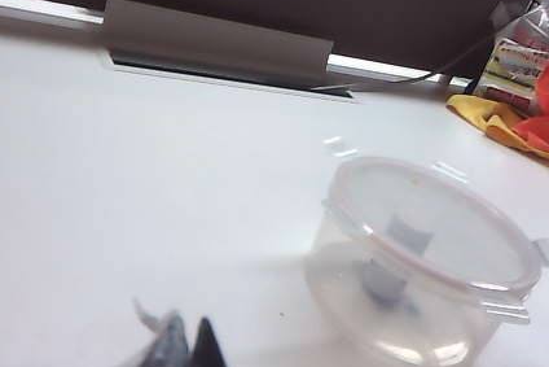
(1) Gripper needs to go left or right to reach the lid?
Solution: It's right for the lid.
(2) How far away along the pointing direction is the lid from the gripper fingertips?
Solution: 294 mm forward.
